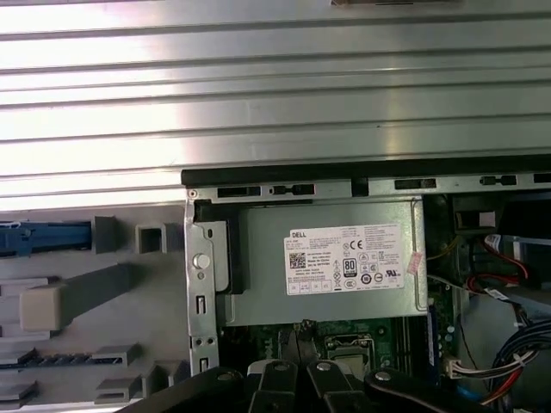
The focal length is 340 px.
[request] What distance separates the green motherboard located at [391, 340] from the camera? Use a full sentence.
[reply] The estimated depth of the green motherboard located at [391, 340] from the camera is 361 millimetres.
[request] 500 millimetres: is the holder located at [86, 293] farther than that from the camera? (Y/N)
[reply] N
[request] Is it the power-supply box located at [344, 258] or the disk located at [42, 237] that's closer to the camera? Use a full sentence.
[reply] In the depth comparison of the power-supply box located at [344, 258] and the disk located at [42, 237], the closer one is the power-supply box.
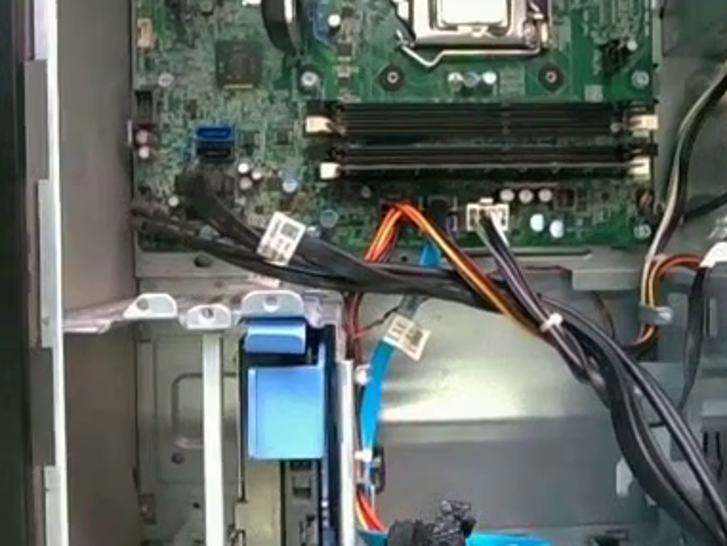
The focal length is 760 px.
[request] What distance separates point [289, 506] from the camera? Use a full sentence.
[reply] The estimated depth of point [289, 506] from the camera is 223 millimetres.
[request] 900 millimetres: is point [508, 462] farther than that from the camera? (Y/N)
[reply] N
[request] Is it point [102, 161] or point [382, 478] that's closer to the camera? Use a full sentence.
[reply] In the depth comparison of point [102, 161] and point [382, 478], the closer one is point [102, 161].
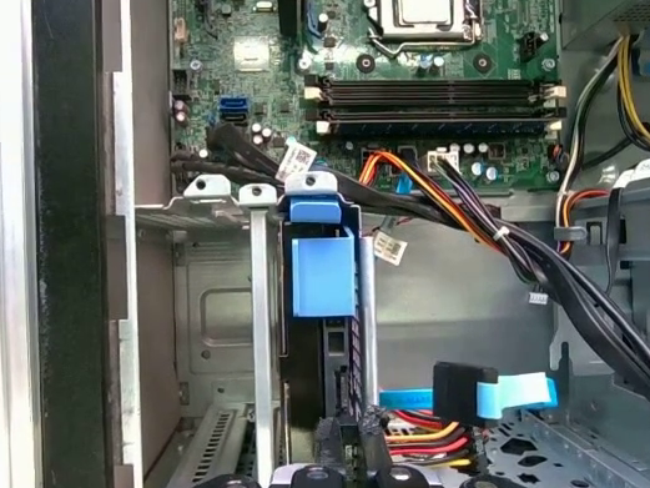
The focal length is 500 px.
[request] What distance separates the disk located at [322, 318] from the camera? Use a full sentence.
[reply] The estimated depth of the disk located at [322, 318] from the camera is 170 millimetres.
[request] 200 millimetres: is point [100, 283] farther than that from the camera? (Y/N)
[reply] N
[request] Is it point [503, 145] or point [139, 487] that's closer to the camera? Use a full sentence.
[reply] In the depth comparison of point [503, 145] and point [139, 487], the closer one is point [139, 487].
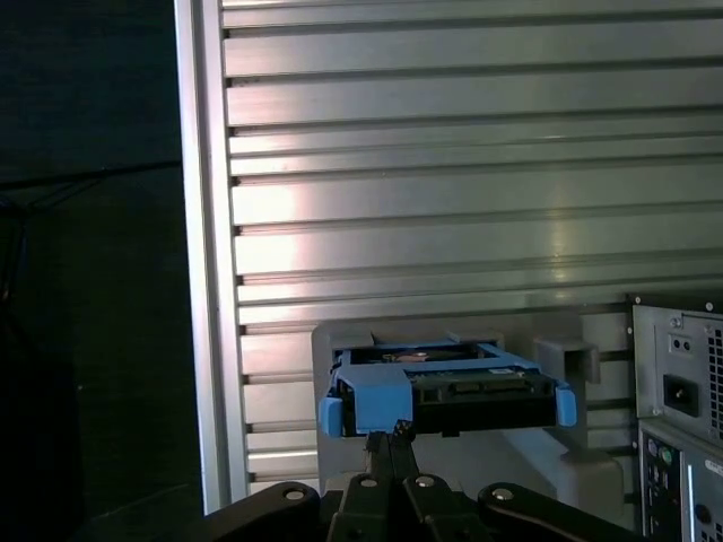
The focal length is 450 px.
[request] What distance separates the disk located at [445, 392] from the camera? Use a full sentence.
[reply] The estimated depth of the disk located at [445, 392] from the camera is 206 millimetres.
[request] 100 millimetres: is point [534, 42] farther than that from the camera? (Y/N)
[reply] Y
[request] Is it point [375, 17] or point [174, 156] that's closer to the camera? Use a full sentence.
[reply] In the depth comparison of point [375, 17] and point [174, 156], the closer one is point [375, 17].
